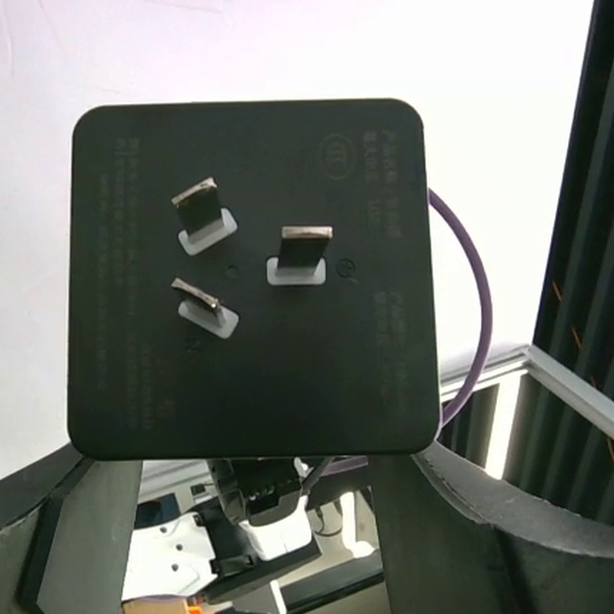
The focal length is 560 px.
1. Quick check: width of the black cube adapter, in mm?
66mm
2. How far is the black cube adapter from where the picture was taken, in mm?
101mm
